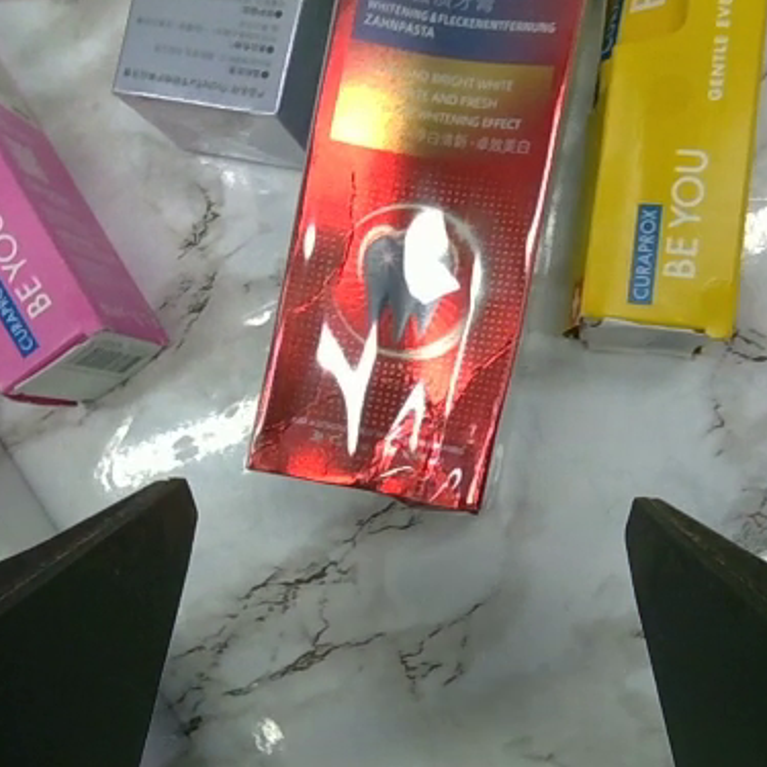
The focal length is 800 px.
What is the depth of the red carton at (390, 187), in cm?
18.1
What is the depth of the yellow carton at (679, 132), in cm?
17.1
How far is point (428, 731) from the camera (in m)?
0.214
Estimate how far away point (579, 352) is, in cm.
21.1
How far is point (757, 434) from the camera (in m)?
0.204
